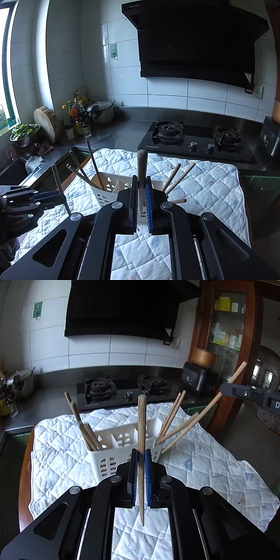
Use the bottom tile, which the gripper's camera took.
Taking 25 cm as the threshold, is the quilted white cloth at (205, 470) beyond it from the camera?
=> Yes
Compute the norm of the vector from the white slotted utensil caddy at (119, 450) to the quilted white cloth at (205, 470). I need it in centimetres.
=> 31.4 cm
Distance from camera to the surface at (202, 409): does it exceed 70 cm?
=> Yes
